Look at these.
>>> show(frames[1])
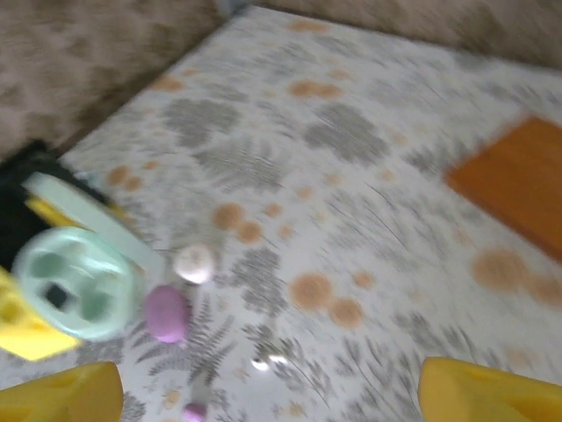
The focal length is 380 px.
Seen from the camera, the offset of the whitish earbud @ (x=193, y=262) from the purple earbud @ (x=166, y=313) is 2 centimetres to the right, 5 centimetres up and 3 centimetres forward.
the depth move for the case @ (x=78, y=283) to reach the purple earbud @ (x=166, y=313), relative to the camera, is farther
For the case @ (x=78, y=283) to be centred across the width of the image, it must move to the right.
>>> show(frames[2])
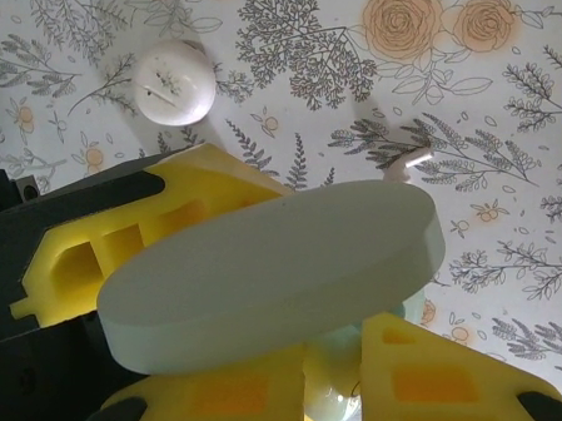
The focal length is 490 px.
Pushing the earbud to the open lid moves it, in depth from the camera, closer
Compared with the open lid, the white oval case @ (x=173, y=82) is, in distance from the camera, farther.
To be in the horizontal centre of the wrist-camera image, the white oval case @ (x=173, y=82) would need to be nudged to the right.
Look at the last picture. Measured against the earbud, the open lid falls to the left in the image.
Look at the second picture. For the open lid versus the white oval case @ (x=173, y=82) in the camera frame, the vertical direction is down.
